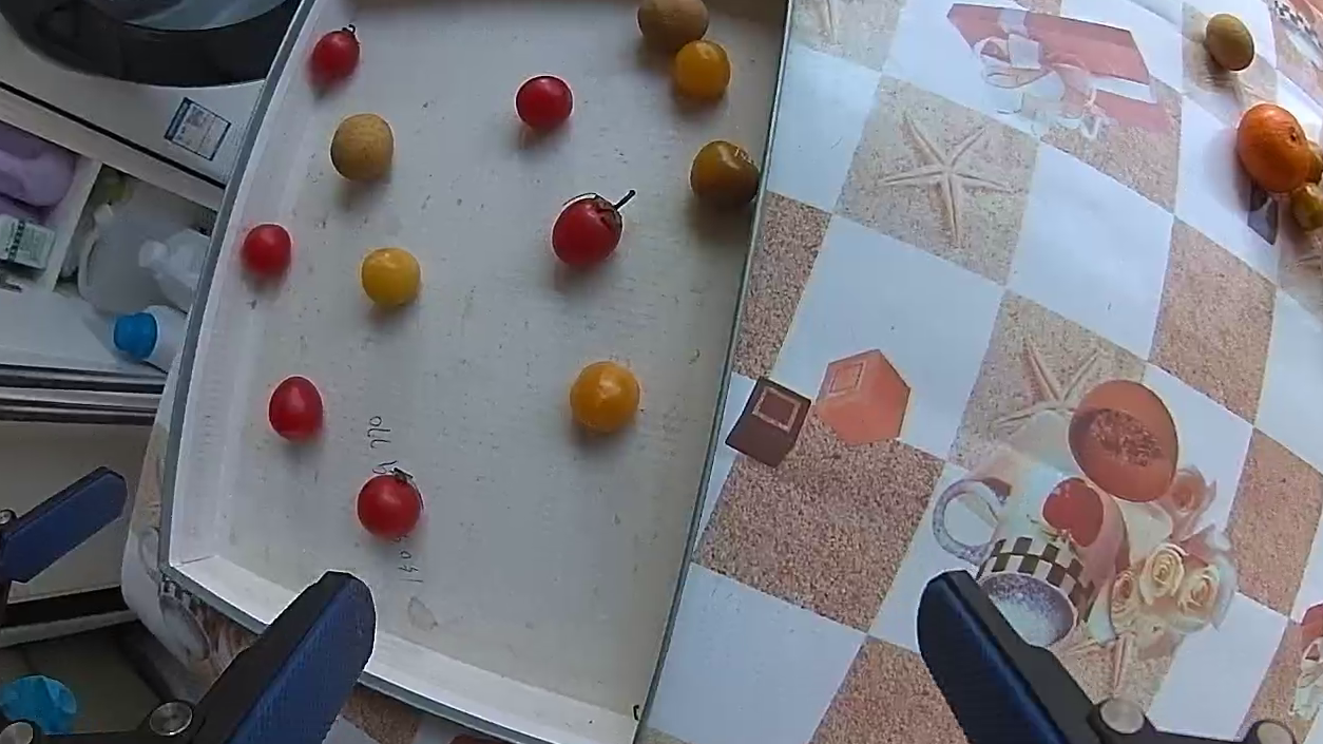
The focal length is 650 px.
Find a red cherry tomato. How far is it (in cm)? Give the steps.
Position in the image: (386, 503)
Edges: (374, 477), (404, 536)
Span in the image = sqrt((404 - 374)^2 + (536 - 477)^2) = 66 px
Actual span: about 2.3 cm
Depth = focal length * actual span / span in the image = 650 * 2.3 / 66 = 22.7 cm
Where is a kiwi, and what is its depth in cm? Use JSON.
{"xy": [673, 18], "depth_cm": 20.4}
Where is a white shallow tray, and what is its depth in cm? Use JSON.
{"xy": [528, 604], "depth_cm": 21.5}
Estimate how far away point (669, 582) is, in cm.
20.8
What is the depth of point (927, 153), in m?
0.21
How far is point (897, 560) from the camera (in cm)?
19.9
